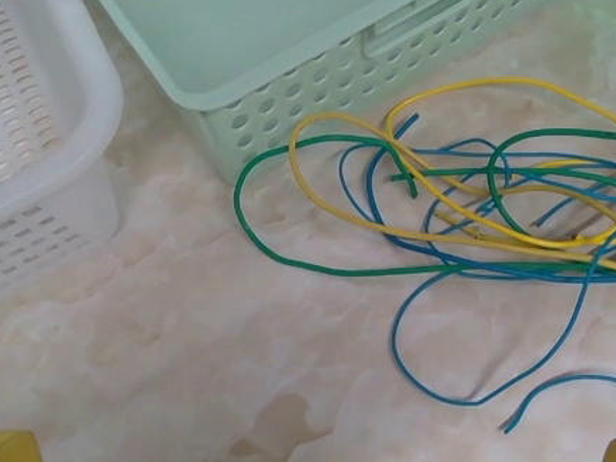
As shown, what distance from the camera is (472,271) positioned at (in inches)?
10.67

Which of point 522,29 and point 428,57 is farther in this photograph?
point 522,29

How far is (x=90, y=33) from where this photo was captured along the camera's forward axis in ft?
0.719

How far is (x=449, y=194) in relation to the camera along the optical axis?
0.957ft

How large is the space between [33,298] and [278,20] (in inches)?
8.59

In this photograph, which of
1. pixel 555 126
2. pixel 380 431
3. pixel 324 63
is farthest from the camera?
pixel 555 126

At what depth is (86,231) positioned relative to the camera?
0.870 feet

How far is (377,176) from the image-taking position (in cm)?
30.1

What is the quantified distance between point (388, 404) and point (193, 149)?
0.577 feet

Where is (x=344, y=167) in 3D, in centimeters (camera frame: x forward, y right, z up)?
(30.5, 2.0, 3.4)

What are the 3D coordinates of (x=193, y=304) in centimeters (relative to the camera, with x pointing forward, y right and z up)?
(27.7, -5.7, -3.6)

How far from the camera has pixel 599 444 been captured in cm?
22.9

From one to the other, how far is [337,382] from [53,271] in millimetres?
157

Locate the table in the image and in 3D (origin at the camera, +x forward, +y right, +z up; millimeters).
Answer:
[226,412], at (251, -37, -82)

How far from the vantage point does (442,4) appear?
11.03 inches

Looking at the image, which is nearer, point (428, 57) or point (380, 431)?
point (380, 431)

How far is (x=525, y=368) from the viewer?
247mm

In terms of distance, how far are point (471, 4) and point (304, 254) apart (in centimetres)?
15.6
